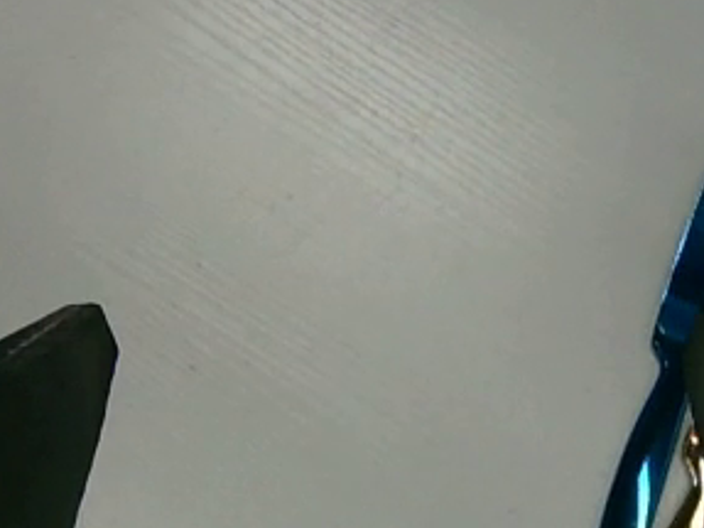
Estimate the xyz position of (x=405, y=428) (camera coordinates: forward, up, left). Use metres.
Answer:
(0.355, -0.059, -0.020)

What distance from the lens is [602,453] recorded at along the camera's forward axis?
0.347 m

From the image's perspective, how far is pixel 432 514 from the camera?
35.0 centimetres

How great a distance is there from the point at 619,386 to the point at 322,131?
5.79 inches

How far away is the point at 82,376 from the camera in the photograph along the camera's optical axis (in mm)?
141

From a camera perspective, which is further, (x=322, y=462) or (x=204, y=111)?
(x=204, y=111)

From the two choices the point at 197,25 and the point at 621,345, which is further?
the point at 197,25

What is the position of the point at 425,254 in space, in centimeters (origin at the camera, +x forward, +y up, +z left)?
(36.5, 0.4, -2.8)

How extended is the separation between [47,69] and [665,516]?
11.51 inches

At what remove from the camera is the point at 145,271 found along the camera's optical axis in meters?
0.376

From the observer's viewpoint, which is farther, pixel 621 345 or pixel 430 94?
pixel 430 94

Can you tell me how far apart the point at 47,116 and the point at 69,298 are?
7.5 cm

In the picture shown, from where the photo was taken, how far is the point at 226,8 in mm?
390

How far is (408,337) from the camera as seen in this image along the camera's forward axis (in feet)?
1.183

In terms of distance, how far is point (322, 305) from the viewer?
1.201ft

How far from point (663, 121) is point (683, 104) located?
0.010m

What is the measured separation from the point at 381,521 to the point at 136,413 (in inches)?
3.89

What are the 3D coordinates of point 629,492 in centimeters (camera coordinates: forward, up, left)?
(34.2, -8.0, -9.8)

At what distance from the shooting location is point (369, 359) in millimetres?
361

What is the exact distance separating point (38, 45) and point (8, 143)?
43 mm

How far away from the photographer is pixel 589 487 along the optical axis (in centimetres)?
34.5
